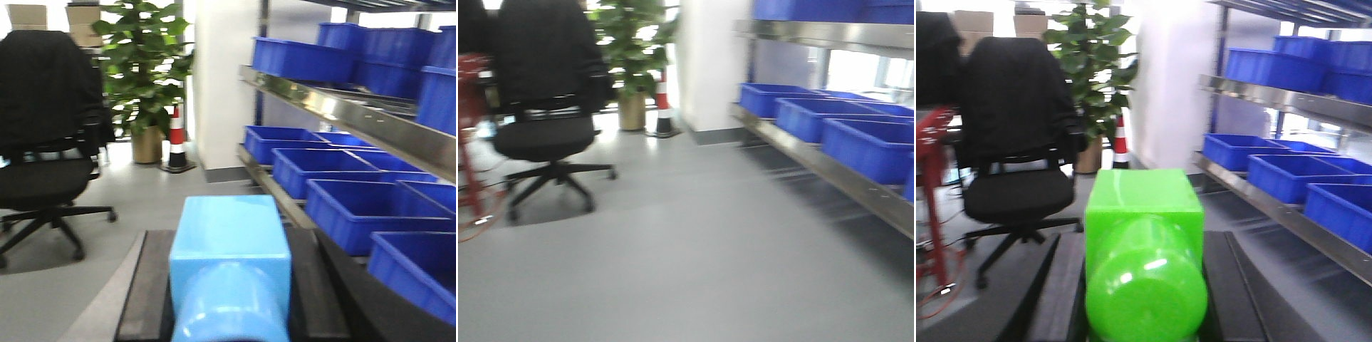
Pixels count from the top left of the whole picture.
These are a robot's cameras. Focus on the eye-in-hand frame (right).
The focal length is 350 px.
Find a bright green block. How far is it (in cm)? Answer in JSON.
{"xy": [1144, 264], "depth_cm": 7.6}
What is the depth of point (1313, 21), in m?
2.237
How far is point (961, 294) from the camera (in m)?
1.536
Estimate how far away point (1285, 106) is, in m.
1.654
